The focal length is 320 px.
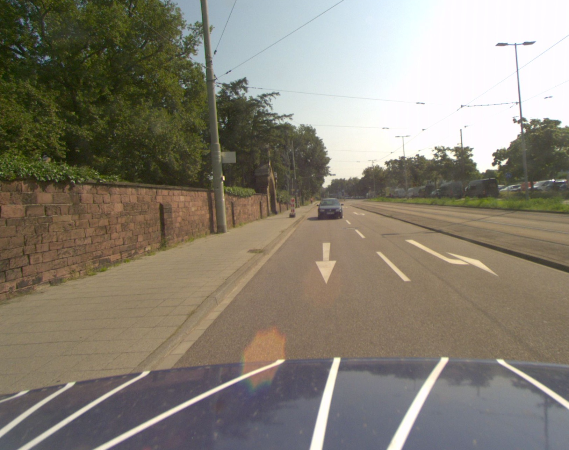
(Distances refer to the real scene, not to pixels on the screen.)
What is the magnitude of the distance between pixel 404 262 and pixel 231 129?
2328cm

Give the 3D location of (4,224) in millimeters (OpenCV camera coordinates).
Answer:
(-4309, -49, 5871)

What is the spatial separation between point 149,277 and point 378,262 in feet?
16.8

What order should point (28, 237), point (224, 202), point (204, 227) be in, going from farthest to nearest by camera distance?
point (224, 202) > point (204, 227) > point (28, 237)

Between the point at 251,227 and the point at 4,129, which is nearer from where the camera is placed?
the point at 4,129

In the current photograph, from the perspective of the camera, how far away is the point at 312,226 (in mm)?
18118

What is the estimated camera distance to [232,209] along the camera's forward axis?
17.6m

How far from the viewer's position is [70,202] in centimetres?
714

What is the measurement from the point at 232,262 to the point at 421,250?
5.27 meters

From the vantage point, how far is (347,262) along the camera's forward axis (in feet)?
26.1

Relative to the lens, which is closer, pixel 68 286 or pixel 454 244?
pixel 68 286

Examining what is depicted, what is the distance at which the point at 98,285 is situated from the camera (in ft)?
23.5

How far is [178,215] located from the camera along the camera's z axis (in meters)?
11.6

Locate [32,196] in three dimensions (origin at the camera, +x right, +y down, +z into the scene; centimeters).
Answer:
(-428, -53, 634)

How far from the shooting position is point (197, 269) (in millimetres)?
7965

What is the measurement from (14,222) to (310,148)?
2458 inches

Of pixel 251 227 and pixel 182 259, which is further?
pixel 251 227

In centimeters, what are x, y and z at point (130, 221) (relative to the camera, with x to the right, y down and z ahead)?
(-384, -13, 901)

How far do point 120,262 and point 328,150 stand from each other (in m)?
64.4

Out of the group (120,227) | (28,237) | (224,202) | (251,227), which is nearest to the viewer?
(28,237)

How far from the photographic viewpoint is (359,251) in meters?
9.33

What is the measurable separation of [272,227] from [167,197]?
24.8 ft

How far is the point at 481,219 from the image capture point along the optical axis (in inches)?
582
